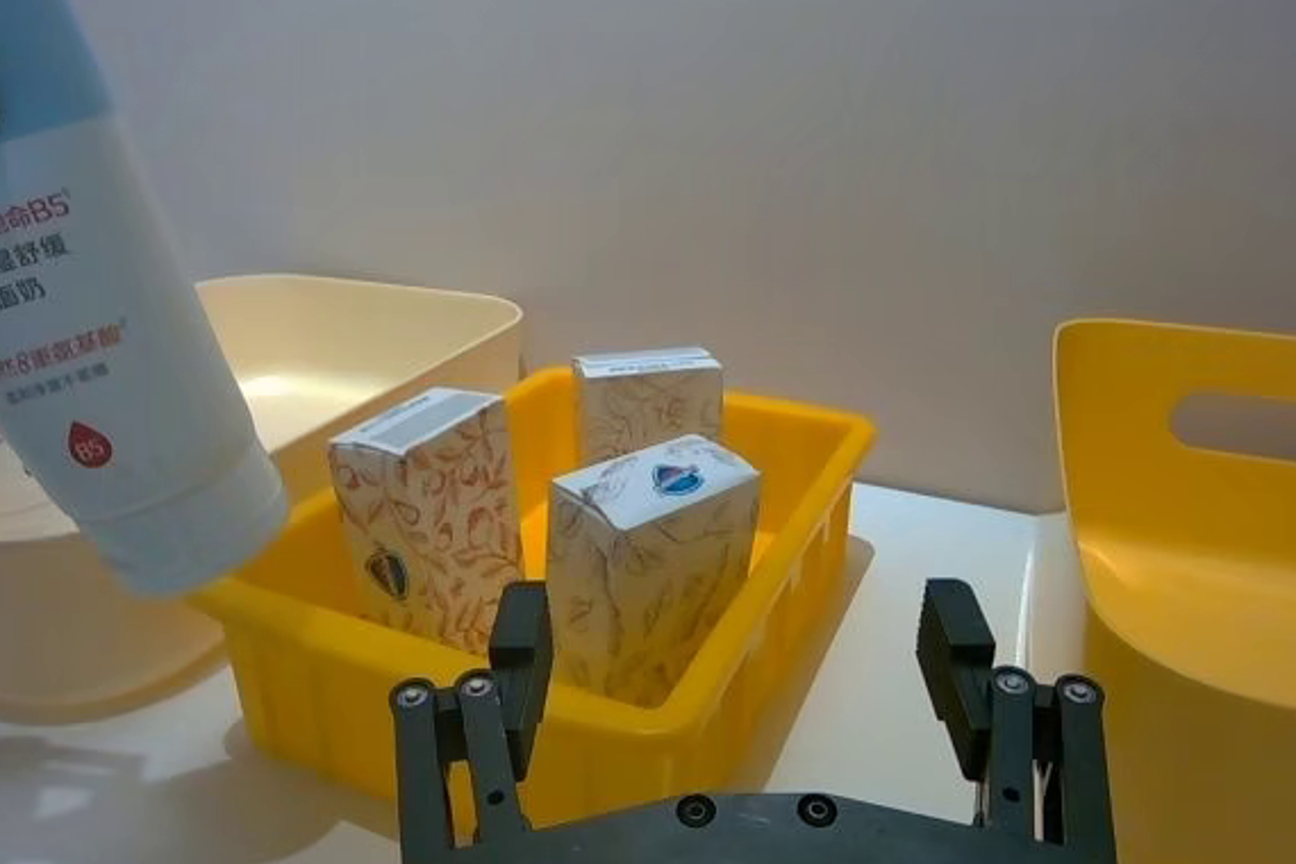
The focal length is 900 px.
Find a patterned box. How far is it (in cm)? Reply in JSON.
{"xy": [424, 471], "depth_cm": 30.8}
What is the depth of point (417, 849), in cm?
12.6
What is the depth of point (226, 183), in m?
0.644
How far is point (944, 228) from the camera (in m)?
0.460
